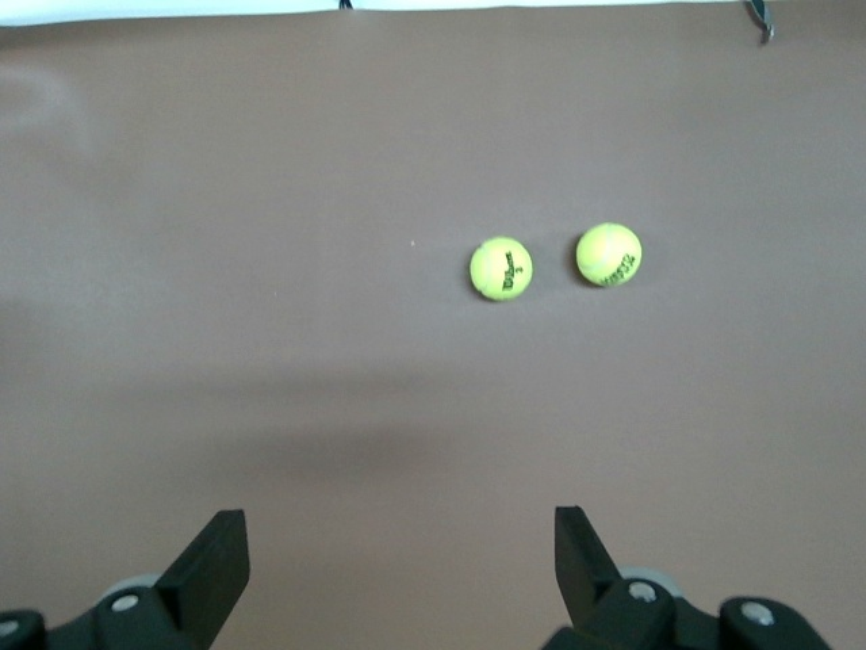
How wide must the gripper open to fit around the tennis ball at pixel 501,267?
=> Approx. 6.7 cm
